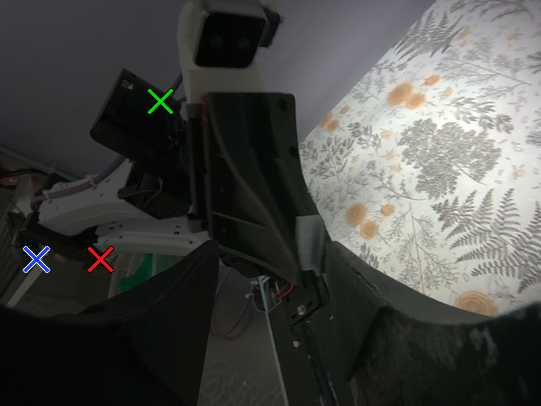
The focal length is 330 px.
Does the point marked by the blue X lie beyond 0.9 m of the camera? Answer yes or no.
no

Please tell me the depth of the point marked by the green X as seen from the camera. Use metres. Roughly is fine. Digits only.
0.26

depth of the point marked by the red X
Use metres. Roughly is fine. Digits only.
0.49

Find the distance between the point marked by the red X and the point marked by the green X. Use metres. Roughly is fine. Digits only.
0.32

